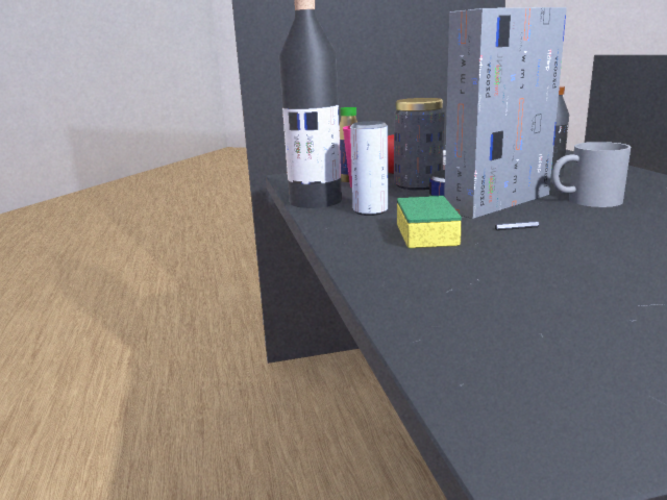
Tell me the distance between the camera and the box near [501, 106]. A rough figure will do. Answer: Depth: 77 centimetres.
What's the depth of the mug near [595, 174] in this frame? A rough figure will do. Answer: Looks like 81 centimetres.
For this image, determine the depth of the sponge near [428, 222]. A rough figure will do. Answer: Its depth is about 68 centimetres.
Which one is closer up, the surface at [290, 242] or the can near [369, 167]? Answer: The can near [369, 167] is the nearer one.
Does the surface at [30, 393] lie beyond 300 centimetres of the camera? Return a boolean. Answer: false
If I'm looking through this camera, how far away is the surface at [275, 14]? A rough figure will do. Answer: The depth is 130 centimetres.
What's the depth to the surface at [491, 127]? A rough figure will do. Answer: Its depth is about 77 centimetres.
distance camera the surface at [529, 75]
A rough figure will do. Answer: Depth: 79 centimetres.
